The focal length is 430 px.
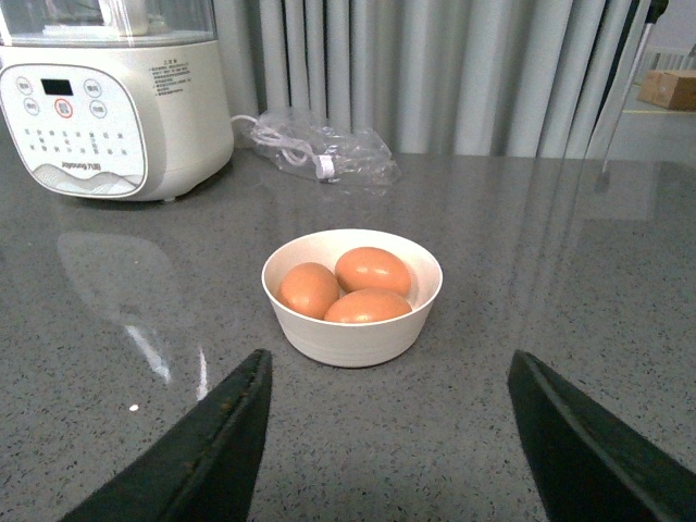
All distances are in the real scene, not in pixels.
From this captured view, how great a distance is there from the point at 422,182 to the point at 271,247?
0.825 ft

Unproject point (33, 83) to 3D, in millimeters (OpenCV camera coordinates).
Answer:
(-297, -172, 403)

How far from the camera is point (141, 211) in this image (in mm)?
476

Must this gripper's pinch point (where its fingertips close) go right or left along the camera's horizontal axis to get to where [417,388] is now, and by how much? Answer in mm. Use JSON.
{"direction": "right", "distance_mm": 32}

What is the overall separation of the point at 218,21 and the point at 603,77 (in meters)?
0.542

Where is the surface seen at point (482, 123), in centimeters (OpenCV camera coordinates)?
(20.2, -21.7, 65.5)

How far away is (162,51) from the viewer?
1.364ft

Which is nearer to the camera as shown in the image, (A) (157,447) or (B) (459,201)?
(A) (157,447)

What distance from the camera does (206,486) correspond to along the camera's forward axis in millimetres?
66

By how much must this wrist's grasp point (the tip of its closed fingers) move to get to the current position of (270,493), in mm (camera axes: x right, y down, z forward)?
(-45, 83, 100)

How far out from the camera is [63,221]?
0.455 m

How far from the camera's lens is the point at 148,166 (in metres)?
0.438

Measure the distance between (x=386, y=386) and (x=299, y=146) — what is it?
0.414 m

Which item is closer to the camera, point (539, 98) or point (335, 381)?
point (335, 381)

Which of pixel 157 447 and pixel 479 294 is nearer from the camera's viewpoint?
pixel 157 447

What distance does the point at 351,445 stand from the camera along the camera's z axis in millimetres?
222

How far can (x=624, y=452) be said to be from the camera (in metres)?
0.069

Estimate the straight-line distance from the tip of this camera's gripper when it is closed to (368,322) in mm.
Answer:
147

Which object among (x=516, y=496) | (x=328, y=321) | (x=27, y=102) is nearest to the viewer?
(x=516, y=496)

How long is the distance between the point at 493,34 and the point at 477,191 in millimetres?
234

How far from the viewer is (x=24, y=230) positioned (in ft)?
1.435

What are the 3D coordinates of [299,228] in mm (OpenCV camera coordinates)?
(-51, -38, 444)

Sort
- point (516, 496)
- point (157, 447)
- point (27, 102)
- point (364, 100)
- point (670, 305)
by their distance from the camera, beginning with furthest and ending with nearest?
point (364, 100) > point (27, 102) > point (670, 305) > point (516, 496) > point (157, 447)

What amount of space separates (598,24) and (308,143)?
0.419 meters

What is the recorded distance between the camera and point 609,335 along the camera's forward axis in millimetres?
299

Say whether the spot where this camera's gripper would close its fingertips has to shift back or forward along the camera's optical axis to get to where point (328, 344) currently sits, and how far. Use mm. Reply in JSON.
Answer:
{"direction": "forward", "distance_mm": 148}

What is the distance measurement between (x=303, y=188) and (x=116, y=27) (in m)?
0.249
